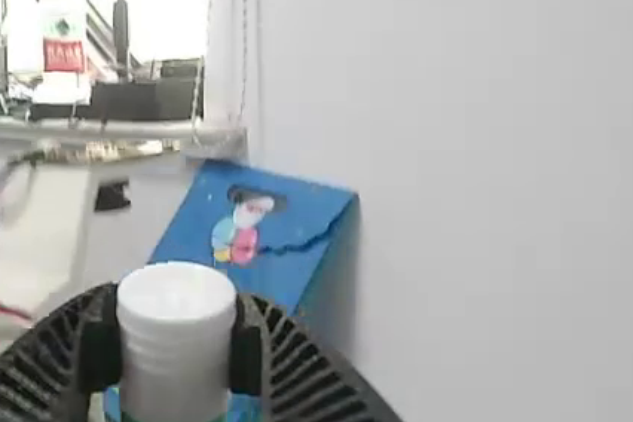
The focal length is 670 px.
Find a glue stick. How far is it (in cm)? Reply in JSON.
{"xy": [176, 306], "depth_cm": 11.5}
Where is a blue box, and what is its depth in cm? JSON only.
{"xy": [265, 226], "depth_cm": 58.5}
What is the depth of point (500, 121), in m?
0.466
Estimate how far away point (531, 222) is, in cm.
45.4
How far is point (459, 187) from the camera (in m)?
0.490
